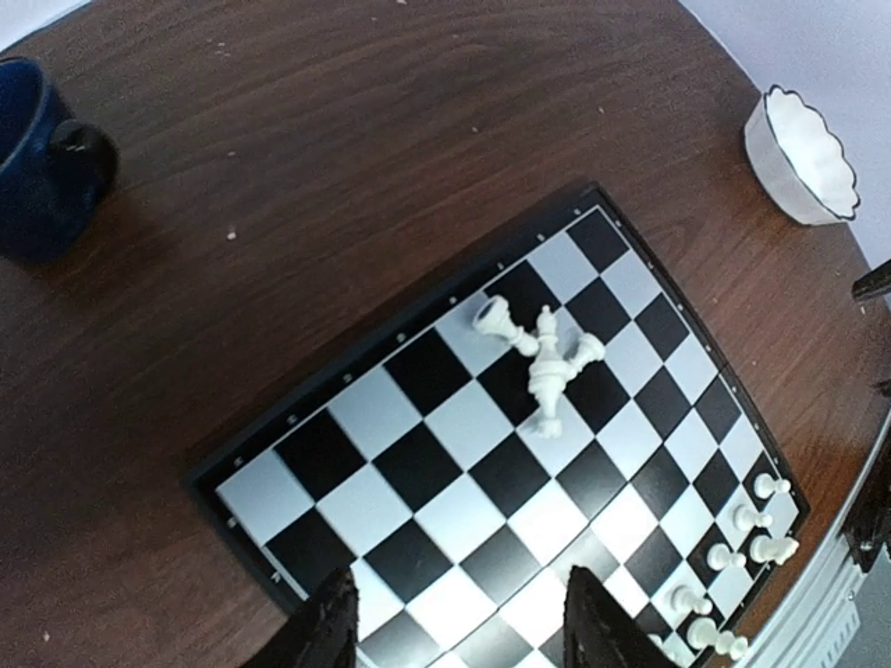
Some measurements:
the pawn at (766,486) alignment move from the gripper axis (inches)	right by 7.7 / down by 3.8
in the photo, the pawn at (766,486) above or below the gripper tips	above
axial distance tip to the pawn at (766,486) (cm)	12.8
